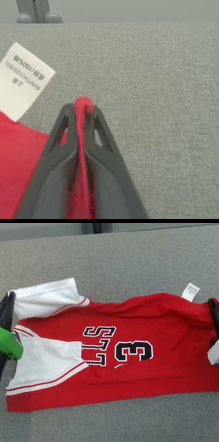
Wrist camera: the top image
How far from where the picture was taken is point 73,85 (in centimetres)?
21.6

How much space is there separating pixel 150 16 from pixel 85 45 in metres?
0.38

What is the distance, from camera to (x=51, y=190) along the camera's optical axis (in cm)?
6.9

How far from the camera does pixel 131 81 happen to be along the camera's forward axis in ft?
0.72

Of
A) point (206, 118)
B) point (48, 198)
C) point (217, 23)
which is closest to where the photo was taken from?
point (48, 198)

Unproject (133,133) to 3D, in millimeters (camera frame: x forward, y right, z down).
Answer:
(183, 15, 16)

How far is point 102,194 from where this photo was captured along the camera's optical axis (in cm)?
7.0

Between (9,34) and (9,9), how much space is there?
0.35 m

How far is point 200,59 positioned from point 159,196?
0.14 meters

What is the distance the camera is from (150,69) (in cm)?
23.3

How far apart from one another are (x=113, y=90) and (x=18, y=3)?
486 mm

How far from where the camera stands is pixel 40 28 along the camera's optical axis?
305 millimetres

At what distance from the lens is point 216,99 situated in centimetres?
20.8

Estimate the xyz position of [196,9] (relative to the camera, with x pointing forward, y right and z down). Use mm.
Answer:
(581, 184, -213)

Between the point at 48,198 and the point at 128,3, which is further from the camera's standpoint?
the point at 128,3

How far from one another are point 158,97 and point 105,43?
0.09m

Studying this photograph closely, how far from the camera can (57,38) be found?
27.9 cm

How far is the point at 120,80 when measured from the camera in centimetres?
22.1

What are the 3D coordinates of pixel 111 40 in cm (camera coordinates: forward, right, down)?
(27.4, 0.2, -7.1)

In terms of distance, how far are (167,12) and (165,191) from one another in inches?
20.09

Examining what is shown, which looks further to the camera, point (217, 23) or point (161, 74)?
point (217, 23)

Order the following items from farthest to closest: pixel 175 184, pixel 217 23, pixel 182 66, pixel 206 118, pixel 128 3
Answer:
1. pixel 128 3
2. pixel 217 23
3. pixel 182 66
4. pixel 206 118
5. pixel 175 184

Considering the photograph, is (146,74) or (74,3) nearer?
(146,74)
